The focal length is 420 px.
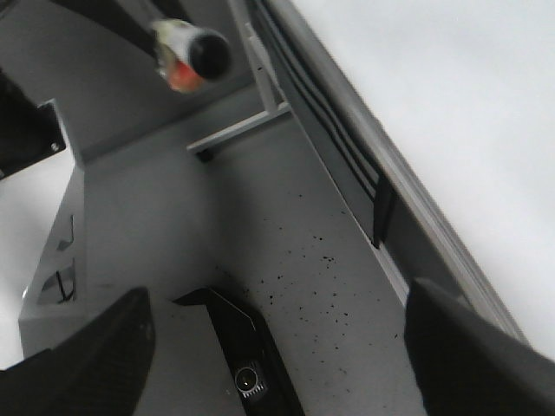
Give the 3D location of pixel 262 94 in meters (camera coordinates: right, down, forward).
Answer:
(-0.051, -0.285, 1.162)

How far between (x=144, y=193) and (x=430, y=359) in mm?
1293

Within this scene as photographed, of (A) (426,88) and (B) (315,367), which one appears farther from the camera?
(B) (315,367)

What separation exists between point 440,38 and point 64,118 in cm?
43.4

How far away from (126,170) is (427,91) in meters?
1.21

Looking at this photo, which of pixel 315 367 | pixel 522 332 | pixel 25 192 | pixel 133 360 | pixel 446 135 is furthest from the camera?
pixel 315 367

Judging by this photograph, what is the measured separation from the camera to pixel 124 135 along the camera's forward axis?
1322mm

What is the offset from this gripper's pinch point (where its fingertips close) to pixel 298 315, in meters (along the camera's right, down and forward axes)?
(0.044, 0.264, 0.959)

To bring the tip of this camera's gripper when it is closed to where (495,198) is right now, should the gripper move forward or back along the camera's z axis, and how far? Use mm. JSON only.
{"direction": "forward", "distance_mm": 147}

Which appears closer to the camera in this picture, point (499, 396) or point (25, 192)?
point (499, 396)

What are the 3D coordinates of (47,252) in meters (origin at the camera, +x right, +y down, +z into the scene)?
(-0.281, 0.064, 0.514)

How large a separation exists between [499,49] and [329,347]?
90.0 cm

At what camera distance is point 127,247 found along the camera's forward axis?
124.0cm

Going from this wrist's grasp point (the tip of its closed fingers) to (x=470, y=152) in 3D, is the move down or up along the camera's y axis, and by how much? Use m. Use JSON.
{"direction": "up", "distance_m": 0.061}

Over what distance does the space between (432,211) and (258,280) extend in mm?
873

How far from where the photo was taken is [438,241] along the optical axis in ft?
0.97

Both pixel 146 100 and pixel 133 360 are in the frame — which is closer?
pixel 133 360

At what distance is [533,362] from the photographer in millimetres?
74

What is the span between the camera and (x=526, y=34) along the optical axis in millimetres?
240

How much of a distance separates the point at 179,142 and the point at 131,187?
20.3 centimetres

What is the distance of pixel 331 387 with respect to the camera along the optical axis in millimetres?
1000

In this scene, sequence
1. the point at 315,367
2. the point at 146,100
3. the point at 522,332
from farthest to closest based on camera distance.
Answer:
the point at 146,100
the point at 315,367
the point at 522,332

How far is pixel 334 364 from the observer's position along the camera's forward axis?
1.02m

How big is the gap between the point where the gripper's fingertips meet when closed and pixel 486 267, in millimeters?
206

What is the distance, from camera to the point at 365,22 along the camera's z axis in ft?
1.09

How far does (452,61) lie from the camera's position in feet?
0.91

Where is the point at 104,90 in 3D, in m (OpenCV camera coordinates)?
(-0.475, -0.292, 1.152)
